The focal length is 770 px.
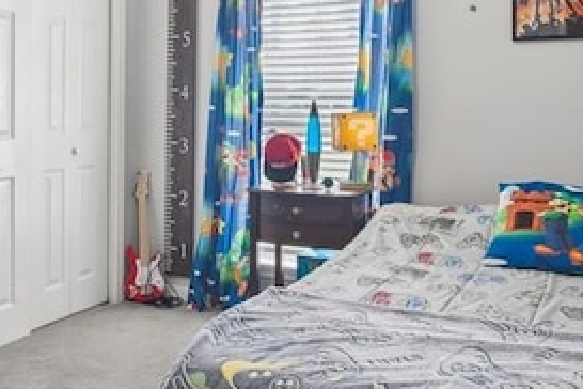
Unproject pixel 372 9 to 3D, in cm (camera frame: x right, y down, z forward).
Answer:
(40, -91, 376)

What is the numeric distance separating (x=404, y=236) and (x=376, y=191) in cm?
70

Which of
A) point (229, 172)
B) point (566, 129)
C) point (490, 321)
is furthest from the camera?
point (229, 172)

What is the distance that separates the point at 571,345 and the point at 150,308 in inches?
110

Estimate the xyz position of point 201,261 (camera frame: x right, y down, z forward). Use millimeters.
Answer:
(-495, 363, 4231)

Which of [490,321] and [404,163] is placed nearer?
[490,321]

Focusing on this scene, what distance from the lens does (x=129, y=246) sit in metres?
4.48

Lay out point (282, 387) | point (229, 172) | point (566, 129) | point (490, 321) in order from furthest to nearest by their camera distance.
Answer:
1. point (229, 172)
2. point (566, 129)
3. point (490, 321)
4. point (282, 387)

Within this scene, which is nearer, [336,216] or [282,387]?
[282,387]

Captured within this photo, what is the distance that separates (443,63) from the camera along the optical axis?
3.71 metres

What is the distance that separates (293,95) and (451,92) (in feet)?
2.78

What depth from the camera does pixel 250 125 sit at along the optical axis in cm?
408

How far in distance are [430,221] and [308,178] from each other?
856mm

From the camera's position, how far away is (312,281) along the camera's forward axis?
258cm

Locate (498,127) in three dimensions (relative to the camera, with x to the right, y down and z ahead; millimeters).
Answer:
(960, -318, 3626)

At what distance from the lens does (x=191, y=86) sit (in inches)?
169

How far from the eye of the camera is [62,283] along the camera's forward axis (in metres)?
4.03

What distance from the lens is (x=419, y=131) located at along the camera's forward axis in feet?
12.4

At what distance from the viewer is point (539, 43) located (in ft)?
11.5

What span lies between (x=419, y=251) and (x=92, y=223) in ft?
6.60

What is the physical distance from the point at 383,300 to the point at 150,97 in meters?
2.48

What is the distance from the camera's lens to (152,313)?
13.8ft

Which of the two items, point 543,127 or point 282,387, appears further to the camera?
point 543,127
